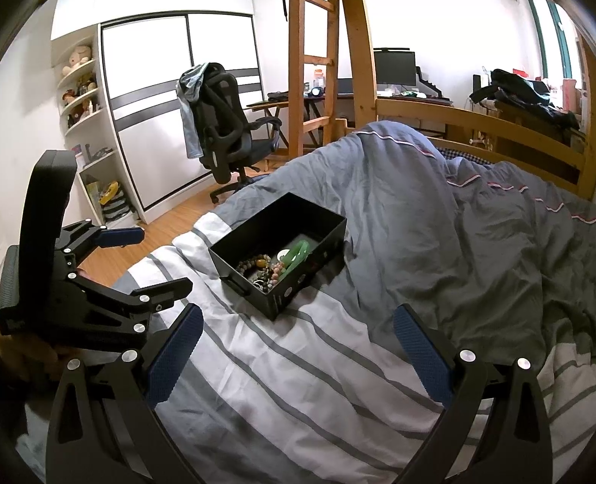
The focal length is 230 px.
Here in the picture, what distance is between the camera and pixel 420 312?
0.264 metres

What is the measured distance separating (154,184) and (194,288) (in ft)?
6.451

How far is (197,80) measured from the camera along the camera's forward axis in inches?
41.47

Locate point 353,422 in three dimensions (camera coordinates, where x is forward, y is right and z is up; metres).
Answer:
(0.173, 0.053, -0.175)

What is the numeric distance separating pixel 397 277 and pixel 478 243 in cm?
14.6

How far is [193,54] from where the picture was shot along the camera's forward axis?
1.541 meters

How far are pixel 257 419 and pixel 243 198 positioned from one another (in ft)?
1.209

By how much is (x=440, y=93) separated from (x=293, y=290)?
2085mm

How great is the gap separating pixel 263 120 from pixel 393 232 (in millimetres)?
1383

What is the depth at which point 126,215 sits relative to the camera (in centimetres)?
173.0

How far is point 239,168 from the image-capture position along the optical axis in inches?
66.25

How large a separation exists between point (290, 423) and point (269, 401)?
0.034 m

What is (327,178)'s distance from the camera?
494mm

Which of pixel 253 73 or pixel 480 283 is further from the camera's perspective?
pixel 253 73

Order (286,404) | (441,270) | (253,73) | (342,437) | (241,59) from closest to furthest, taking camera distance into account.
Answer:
(342,437)
(286,404)
(441,270)
(241,59)
(253,73)

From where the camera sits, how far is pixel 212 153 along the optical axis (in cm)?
144.0

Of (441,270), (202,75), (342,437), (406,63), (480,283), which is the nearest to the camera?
(342,437)

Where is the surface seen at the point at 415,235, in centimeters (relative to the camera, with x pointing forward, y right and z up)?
(35.1, 19.4, 1.1)

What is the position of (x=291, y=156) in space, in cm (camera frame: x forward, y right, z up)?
(84.2, -2.6, 32.1)

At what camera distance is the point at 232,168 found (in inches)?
60.39

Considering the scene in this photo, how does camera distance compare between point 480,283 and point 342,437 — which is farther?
point 480,283

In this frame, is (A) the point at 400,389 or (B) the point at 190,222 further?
(B) the point at 190,222

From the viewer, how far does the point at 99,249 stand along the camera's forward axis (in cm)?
156.3
